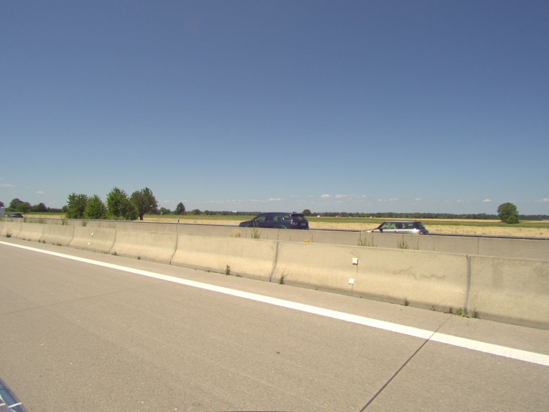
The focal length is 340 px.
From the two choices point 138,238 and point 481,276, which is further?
point 138,238

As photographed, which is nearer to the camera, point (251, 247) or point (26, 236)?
point (251, 247)

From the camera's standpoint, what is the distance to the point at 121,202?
5740 centimetres

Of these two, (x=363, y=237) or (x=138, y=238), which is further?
(x=138, y=238)

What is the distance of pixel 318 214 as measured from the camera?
17545mm

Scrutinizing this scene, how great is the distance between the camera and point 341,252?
20.6ft

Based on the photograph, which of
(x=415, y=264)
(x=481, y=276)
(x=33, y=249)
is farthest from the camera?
(x=33, y=249)

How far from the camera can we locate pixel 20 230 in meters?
17.9

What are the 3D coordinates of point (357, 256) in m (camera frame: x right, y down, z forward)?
(1.45, 0.87, 6.12)

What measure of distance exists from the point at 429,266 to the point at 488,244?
2.31 metres

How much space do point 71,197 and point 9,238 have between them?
5746 centimetres

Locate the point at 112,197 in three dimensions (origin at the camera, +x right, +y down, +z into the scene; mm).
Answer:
(-28022, -1460, 57700)

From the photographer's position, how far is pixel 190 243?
352 inches

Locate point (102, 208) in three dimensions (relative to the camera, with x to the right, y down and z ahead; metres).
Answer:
(-33.64, 0.40, 65.42)

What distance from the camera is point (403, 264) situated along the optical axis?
5604 millimetres

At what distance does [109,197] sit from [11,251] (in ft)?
160

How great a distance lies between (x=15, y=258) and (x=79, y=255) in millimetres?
1831

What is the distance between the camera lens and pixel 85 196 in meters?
68.8

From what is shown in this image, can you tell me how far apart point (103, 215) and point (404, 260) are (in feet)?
201

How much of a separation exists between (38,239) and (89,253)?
5.95 metres

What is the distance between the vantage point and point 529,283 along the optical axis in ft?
15.2

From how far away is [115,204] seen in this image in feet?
189

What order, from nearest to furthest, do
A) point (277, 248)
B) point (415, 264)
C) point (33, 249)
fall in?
point (415, 264) → point (277, 248) → point (33, 249)
